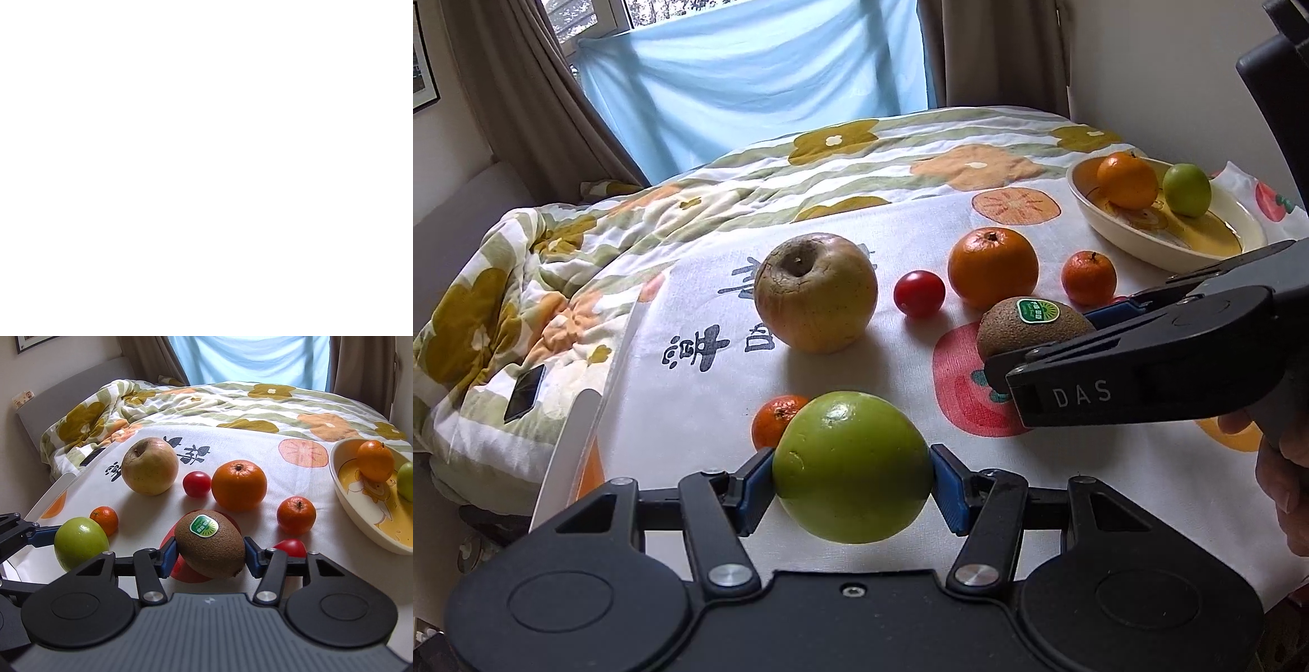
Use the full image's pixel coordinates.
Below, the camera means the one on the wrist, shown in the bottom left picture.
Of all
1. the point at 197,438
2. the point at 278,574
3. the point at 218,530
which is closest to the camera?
the point at 278,574

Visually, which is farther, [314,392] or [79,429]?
[314,392]

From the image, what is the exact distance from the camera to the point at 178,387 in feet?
3.96

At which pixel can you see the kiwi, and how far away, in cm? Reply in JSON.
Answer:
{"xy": [210, 544], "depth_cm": 11.9}

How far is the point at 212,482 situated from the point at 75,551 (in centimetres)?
14.6

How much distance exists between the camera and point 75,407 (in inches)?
28.74

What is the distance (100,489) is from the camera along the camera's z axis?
0.886 feet

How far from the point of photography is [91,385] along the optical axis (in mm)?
1026

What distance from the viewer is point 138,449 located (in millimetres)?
216

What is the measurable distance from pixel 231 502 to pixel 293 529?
66 mm

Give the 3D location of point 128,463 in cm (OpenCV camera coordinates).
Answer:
(-9.1, -3.6, 20.6)

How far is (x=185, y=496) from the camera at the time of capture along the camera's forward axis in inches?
9.17

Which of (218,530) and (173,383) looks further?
(173,383)

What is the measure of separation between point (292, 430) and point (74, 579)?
2.436 feet

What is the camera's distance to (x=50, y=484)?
904 mm

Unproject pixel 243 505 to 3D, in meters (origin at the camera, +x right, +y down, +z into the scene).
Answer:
(0.034, 0.010, 0.189)

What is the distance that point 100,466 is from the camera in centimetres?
31.6

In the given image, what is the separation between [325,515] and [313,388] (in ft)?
4.90
